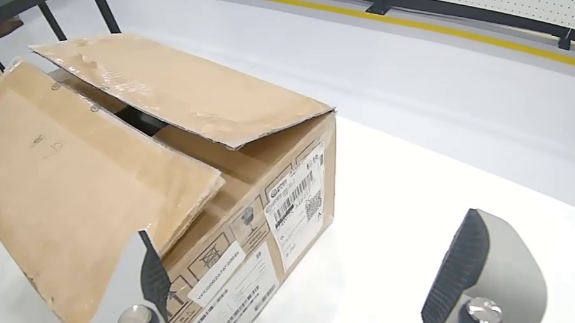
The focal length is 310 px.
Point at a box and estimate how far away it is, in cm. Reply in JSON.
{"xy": [117, 185], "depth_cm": 21.2}
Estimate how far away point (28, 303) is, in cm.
34.1
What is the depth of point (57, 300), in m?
0.178
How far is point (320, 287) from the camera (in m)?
0.341
